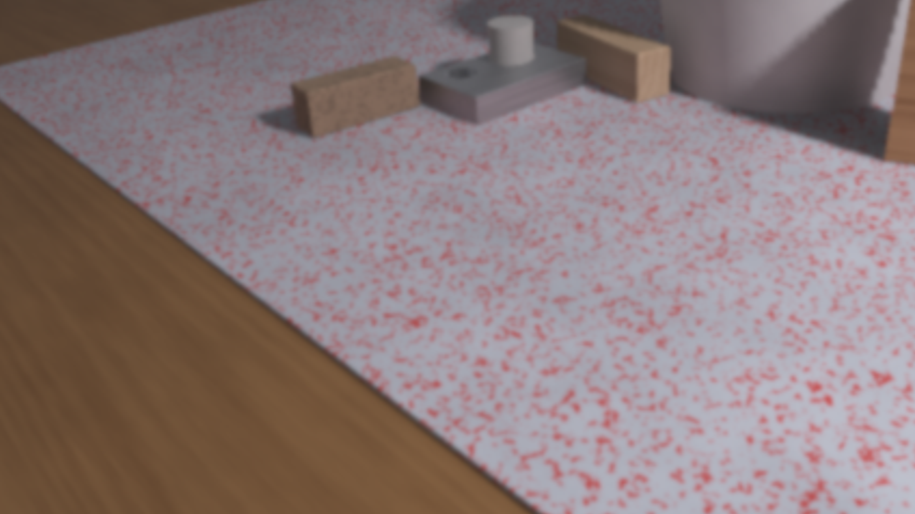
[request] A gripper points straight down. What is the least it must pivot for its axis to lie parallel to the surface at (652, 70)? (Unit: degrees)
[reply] 0 deg
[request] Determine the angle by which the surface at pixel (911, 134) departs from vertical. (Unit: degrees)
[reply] 0 deg
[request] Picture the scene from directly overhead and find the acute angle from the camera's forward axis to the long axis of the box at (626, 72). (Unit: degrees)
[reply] 24 deg
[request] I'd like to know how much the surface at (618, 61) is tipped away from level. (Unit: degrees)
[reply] 89 deg
